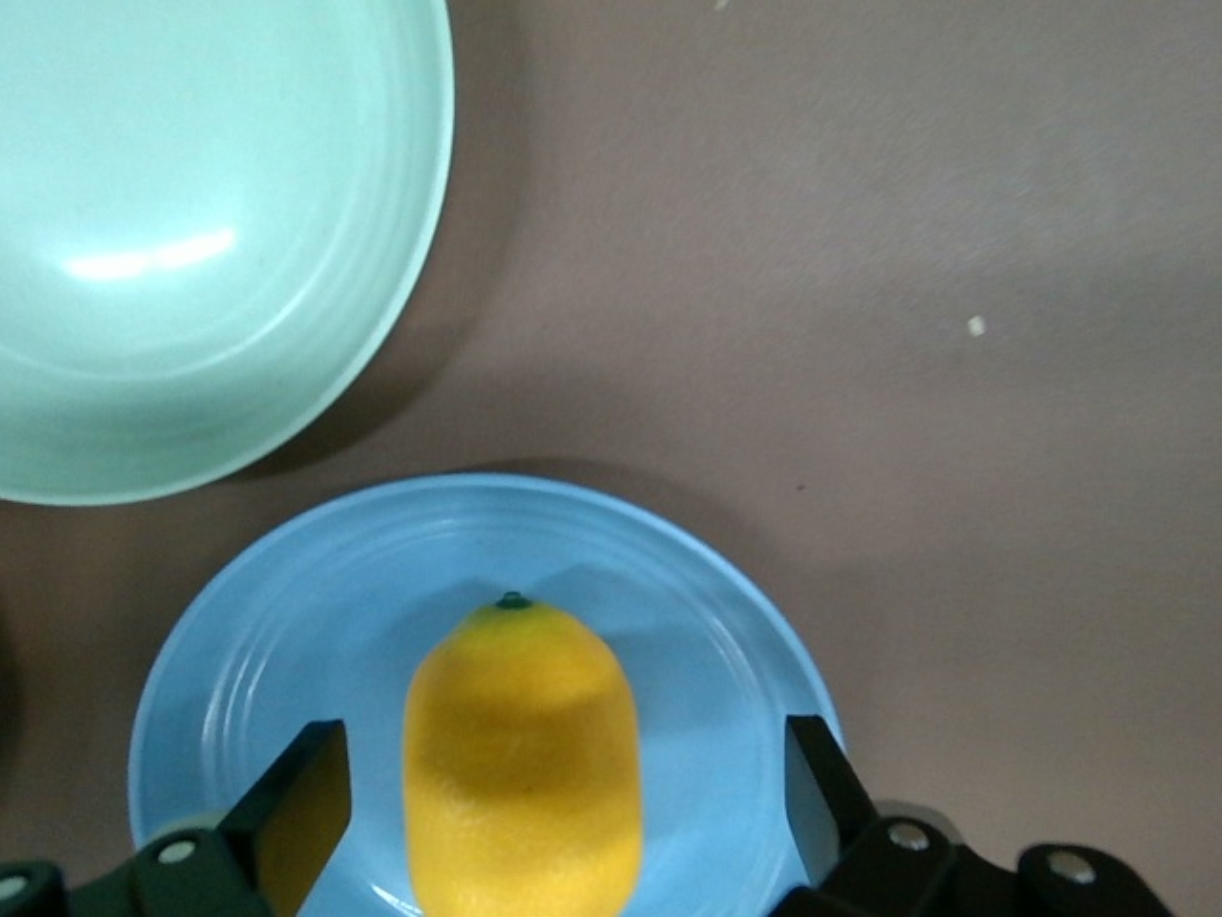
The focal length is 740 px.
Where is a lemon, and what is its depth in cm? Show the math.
Pixel: (526, 755)
Edge pixels: (405, 756), (640, 756)
Apparent size = 640 - 405 = 235 px
True size ~ 5.7 cm
Depth = focal length * true size / apparent size = 740 * 5.7 / 235 = 17.9 cm
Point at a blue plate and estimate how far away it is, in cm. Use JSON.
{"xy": [251, 631], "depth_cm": 20.7}
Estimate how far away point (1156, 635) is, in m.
0.22
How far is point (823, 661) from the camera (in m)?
0.22
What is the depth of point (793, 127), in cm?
19.4
